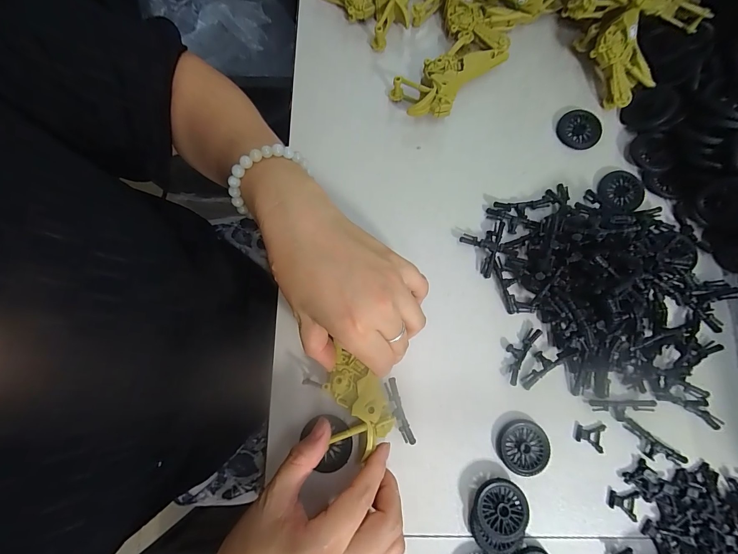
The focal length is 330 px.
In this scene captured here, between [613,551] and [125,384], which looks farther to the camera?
[125,384]

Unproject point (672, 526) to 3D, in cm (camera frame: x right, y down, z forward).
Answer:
(22.0, 18.0, 23.8)

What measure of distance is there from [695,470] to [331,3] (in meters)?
0.516

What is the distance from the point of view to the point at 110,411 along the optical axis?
286 millimetres

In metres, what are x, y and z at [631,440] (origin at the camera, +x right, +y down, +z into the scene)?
(0.202, 0.126, 0.252)

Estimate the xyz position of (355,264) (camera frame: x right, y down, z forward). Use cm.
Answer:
(-0.7, -0.7, 18.5)

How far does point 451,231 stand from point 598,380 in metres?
0.165

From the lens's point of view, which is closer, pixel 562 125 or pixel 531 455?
pixel 531 455

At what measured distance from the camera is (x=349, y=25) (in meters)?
0.329

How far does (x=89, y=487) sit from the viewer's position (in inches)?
10.05

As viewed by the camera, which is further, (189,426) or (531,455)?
(189,426)

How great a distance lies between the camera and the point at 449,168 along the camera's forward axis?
0.966 ft

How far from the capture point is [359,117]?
31.1 cm

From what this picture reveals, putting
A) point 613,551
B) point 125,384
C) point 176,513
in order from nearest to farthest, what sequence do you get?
point 613,551, point 176,513, point 125,384

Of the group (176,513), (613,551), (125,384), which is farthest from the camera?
(125,384)

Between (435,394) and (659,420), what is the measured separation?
0.173 meters

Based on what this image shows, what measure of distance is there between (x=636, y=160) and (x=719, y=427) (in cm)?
22.9

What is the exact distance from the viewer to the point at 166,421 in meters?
0.303

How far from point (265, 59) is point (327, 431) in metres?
0.623

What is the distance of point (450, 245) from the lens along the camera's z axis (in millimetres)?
281

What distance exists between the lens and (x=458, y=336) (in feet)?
0.881

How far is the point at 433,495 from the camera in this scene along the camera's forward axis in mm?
247

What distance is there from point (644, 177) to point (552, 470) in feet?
0.864
